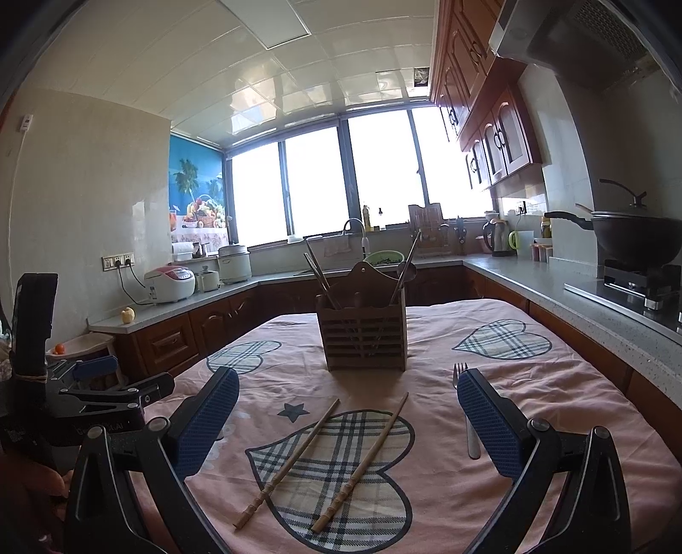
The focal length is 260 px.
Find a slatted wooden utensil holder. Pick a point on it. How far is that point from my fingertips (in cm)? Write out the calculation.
Where the fingertips would meet: at (348, 364), depth ≈ 12.9 cm
Slatted wooden utensil holder: at (363, 335), depth ≈ 43.6 cm
Ahead = object depth - fingertip depth = 43.6 - 12.9 = 30.7 cm
Right of the fingertips ≈ 2.8 cm
Down from the fingertips ≈ 3.6 cm
Straight-line distance = sqrt(ahead^2 + right^2 + down^2) = sqrt(30.7^2 + 2.8^2 + 3.6^2) = 31.0 cm
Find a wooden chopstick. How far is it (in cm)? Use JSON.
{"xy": [301, 447], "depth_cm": 25.9}
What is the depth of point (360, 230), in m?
2.220
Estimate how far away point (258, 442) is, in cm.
27.7
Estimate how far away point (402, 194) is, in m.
2.238
